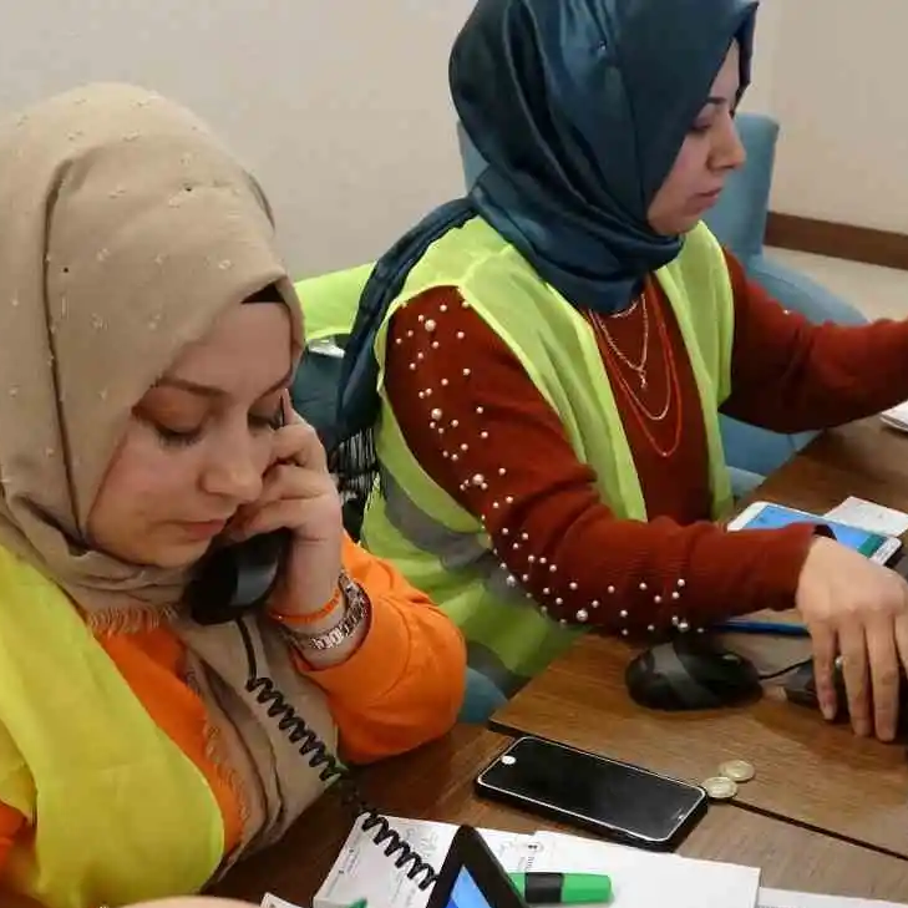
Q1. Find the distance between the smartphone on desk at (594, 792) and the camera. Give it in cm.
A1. 131.7 centimetres

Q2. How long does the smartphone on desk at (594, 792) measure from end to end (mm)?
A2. 149 millimetres

